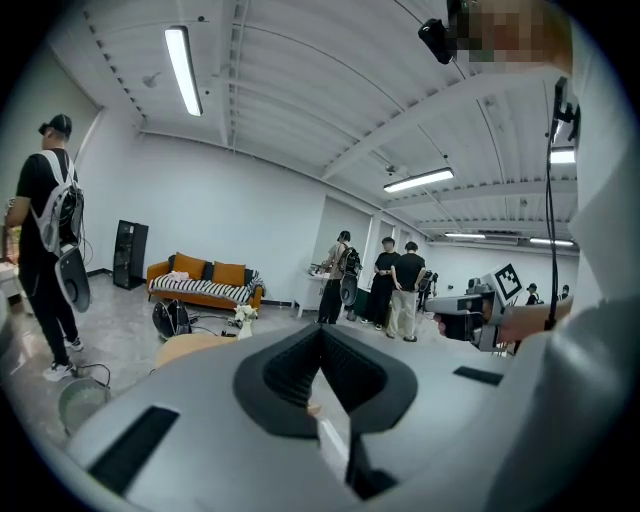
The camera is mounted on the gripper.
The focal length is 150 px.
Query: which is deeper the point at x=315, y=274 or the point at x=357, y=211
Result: point at x=357, y=211
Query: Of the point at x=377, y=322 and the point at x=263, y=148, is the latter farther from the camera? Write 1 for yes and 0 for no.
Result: 0
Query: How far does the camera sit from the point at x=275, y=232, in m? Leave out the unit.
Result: 2.68
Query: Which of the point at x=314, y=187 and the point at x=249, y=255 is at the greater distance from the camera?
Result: point at x=314, y=187
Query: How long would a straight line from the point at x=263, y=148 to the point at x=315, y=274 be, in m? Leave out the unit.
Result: 2.49
